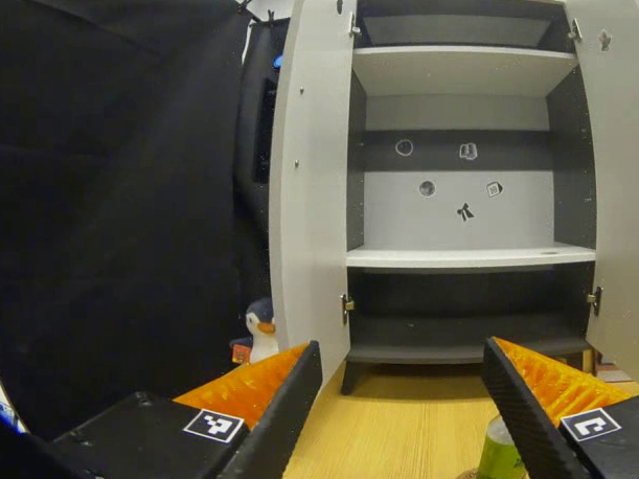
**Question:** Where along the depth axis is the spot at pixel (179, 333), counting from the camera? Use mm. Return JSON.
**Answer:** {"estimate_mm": 977}

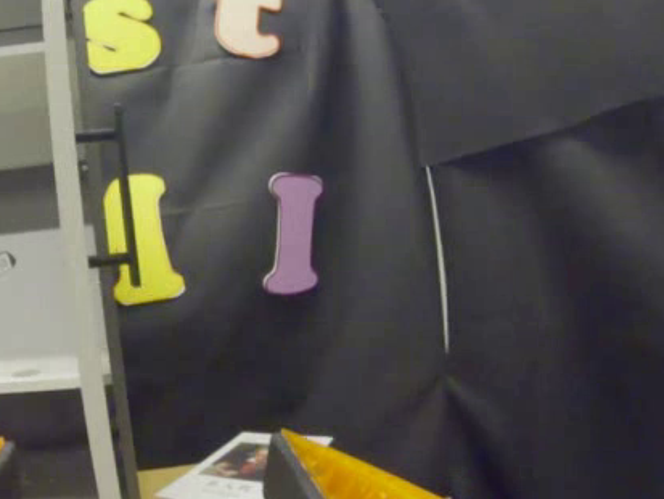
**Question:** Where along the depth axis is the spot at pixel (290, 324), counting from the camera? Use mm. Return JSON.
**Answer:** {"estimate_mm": 1146}

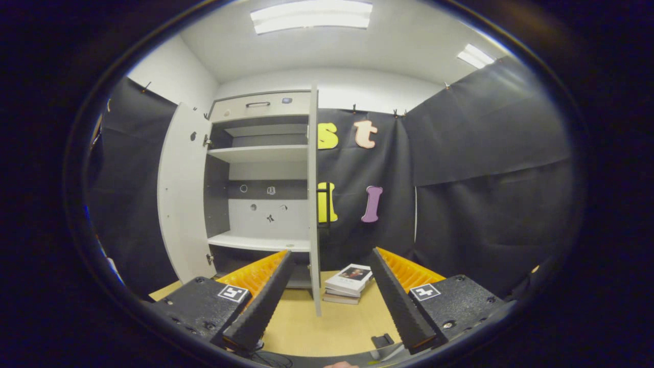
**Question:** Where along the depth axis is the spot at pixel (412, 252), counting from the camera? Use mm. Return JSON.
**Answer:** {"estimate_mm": 1107}

